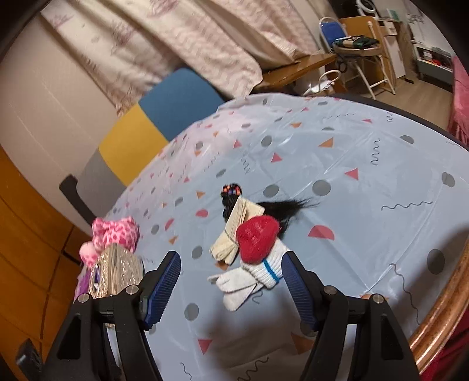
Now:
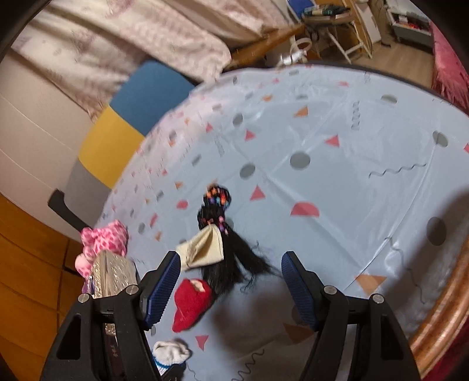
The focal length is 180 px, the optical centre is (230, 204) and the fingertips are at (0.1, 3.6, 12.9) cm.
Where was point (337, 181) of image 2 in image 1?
[353, 210]
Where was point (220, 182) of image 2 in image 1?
[243, 197]
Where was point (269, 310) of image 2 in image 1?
[278, 319]
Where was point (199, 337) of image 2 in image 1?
[202, 341]
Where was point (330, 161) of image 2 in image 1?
[348, 192]
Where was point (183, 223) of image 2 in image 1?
[200, 231]
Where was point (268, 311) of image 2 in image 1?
[277, 320]
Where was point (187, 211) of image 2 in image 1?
[206, 220]
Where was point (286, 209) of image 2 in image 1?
[305, 231]
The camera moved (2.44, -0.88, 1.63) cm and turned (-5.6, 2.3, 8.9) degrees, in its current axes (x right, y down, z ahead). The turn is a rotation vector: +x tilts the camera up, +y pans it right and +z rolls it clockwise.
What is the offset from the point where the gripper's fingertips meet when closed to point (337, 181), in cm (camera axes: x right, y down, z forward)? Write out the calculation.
In image 1: (353, 210)
Lens distortion: too large to triangulate
Estimated depth ≈ 19.0 cm
Right of the camera ≈ 13.0 cm
Down from the camera ≈ -2.9 cm
From the fingertips = (right, down, depth) - fingertips = (13.0, -2.9, 19.0) - (0.1, 3.6, 12.9) = (12.9, -6.5, 6.1) cm
Between the fingers? no
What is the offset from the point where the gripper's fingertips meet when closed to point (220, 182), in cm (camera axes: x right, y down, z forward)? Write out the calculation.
In image 1: (243, 197)
Lens distortion: small
Without the rotation = (243, 197) rotated by (5.6, -2.3, -8.9) degrees = (233, 178)
Disparity in x = 233 - 220 = 13 px
Pixels from centre = 233 - 230 = 3 px
Depth = (focal length * move right - pixels from centre * move ahead) / disparity = (180 * 2.44 - 3 * 1.63) / 13 = (439.2 - 4.89) / 13 = 434.31 / 13 = 33.4 cm
Right of the camera = (x - centre x) * depth / focal length = (220 - 230) * 33.4 / 180 = -1.9 cm
Down from the camera = (y - centre y) * depth / focal length = (182 - 204) * 33.4 / 180 = -4.1 cm
From the fingertips = (right, down, depth) - fingertips = (-1.9, -4.1, 33.4) - (0.1, 3.6, 12.9) = (-2.0, -7.7, 20.5) cm
Between the fingers? no
